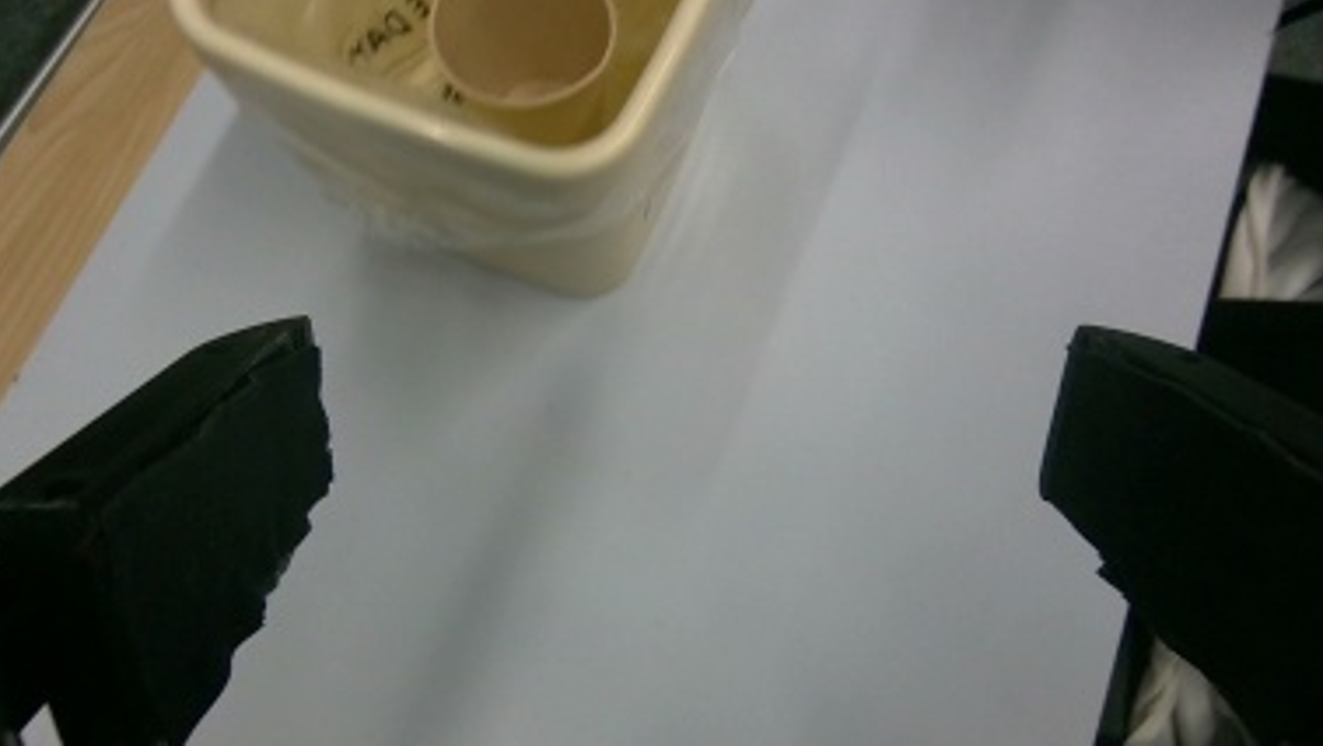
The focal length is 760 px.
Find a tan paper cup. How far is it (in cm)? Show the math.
Position in the image: (523, 29)
Opposite edges: (432, 45), (610, 45)
Size in the image = 610 − 432 = 178 px
Physical size ≈ 7.7 cm
Distance from the camera = focal length × physical size / size in the image = 760 × 7.7 / 178 = 32.9 cm
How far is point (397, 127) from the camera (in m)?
0.220
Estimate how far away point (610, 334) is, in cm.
35.4
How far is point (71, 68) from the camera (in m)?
0.427
